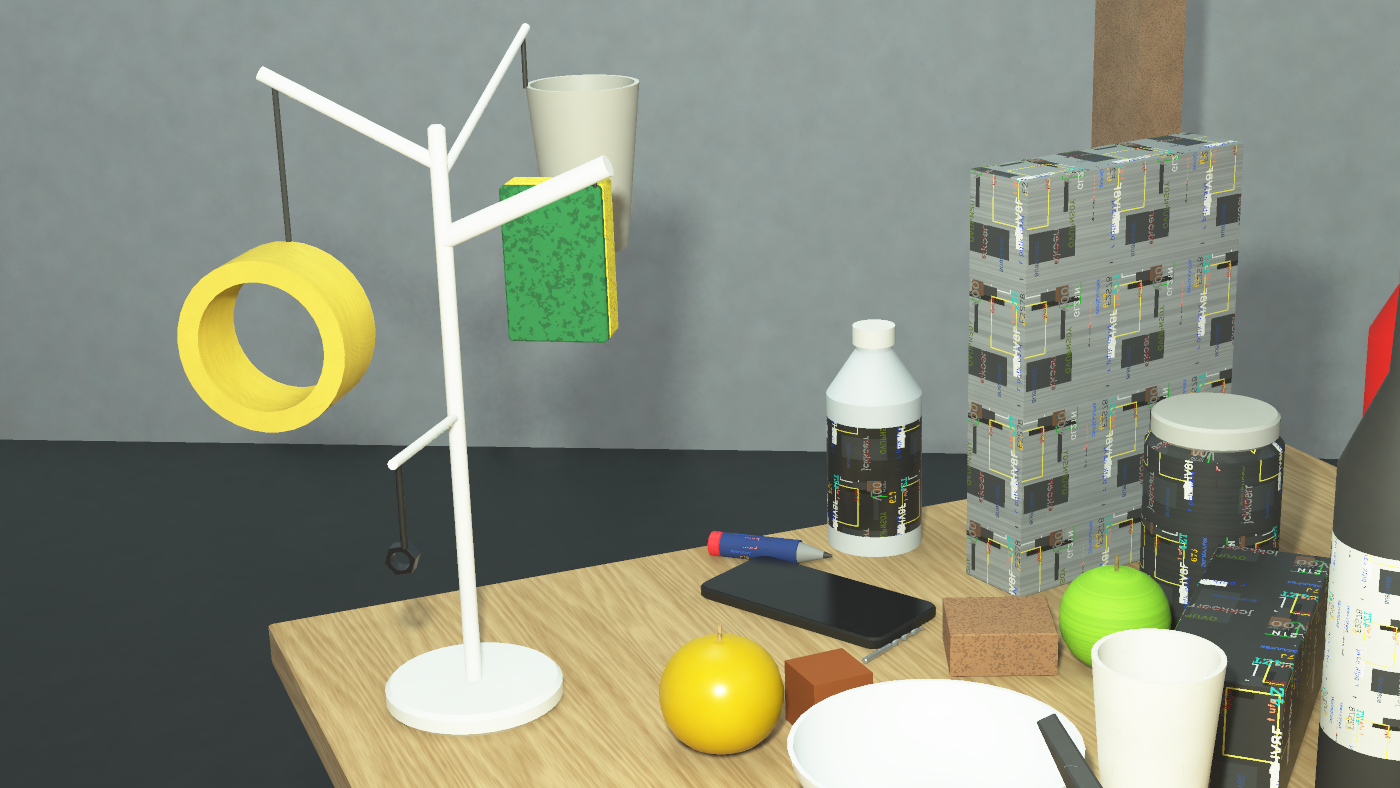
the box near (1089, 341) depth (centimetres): 133
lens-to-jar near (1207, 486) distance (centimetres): 124
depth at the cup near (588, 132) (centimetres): 128
